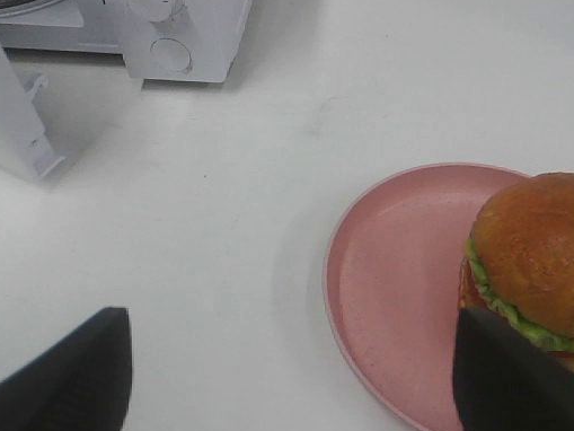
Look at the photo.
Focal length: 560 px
What's the depth to point (37, 315)? Tell me briefly. Approximately 39.4 centimeters.
What's the depth to point (244, 223)? Tell me briefly. Approximately 43.4 centimeters.
Estimate the distance from the camera to point (100, 342). Tell me briefly. 10.1 centimeters from the camera.
What depth does the camera see point (235, 194) at? Answer in a sentence. It's about 45.3 centimeters away.
farther from camera: point (158, 169) or point (106, 331)? Answer in a sentence. I'd go with point (158, 169).
